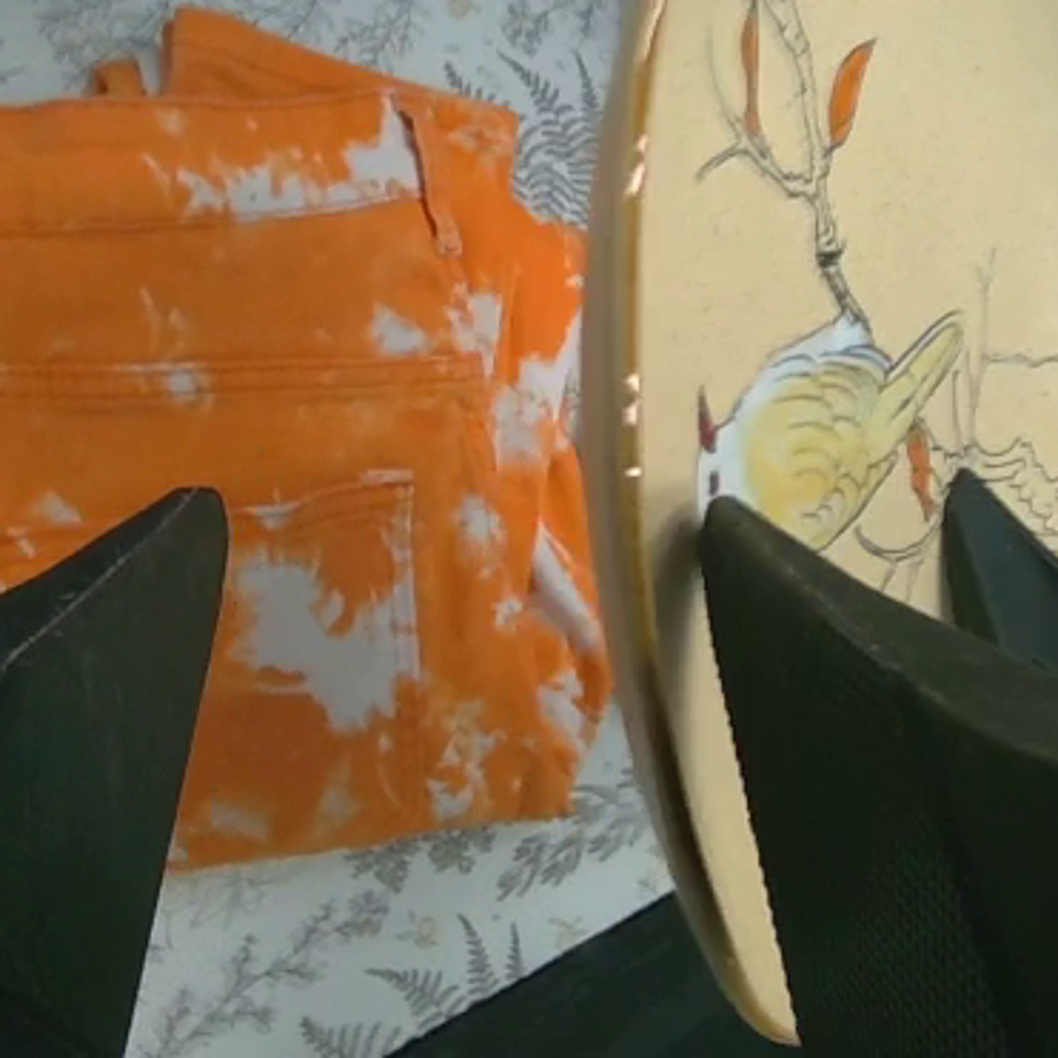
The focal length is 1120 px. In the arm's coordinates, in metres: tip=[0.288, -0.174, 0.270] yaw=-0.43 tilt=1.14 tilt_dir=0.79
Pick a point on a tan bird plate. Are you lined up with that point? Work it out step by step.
Tan bird plate: at (862, 280)
Going straight down, the gripper lands at: (452, 518)
Offset right in the image ≈ 0.071 m
Offset up in the image ≈ 0.040 m
Image right, in the arm's axes = (cos(yaw), sin(yaw)) = (cos(-0.43), sin(-0.43)) = (0.909, -0.417)
Image up, in the arm's axes = (-sin(yaw), cos(yaw)) = (0.417, 0.909)
Move = offset right × image right + offset up × image up = 0.071 × (0.909, -0.417) + 0.040 × (0.417, 0.909) = (0.081, 0.007) m
Target = tip + move = (0.288, -0.174) + (0.081, 0.007) = (0.369, -0.167) m
Distance to move = √(0.081² + 0.007²) = 0.081 m
Lined up (within 0.02 m)? 0.081 ≥ 0.02, so no
